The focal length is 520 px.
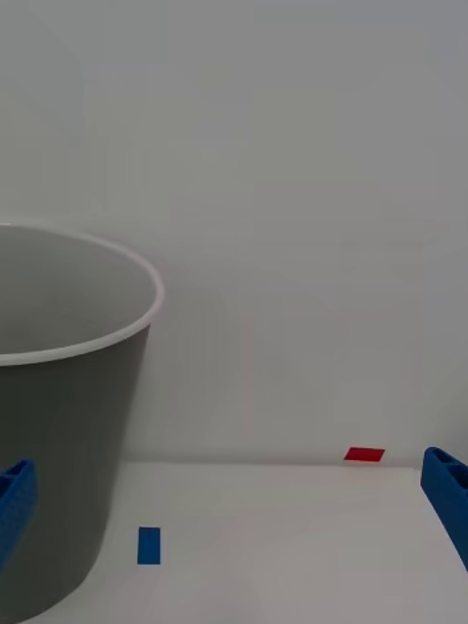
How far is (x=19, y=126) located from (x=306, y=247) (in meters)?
0.248

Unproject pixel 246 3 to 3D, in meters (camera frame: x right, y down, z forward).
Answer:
(0.009, -0.217, 0.364)

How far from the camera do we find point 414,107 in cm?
41.7

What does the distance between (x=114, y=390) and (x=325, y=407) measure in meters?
0.298

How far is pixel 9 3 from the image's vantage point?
0.339 metres

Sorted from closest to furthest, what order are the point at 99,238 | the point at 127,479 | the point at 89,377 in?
the point at 89,377
the point at 99,238
the point at 127,479

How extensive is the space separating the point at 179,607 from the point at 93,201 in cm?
32.0

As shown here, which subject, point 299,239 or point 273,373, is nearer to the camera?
point 299,239

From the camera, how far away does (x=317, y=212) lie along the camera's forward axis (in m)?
0.445

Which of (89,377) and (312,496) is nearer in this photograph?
(89,377)

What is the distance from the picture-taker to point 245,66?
38.2 cm

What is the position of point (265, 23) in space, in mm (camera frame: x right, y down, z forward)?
(22, -207, 371)

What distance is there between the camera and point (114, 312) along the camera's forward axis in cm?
38.2

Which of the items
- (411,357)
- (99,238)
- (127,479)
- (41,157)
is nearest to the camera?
(41,157)

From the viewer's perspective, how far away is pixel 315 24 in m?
0.377

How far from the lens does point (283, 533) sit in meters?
0.476

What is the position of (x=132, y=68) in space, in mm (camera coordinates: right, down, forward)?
(-72, -174, 370)

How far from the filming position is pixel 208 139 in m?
0.402

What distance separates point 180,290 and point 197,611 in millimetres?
257

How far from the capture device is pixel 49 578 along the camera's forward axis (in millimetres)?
353

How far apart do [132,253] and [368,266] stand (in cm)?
21.7

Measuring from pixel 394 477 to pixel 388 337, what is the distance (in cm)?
17.5

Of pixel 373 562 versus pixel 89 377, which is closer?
pixel 89 377
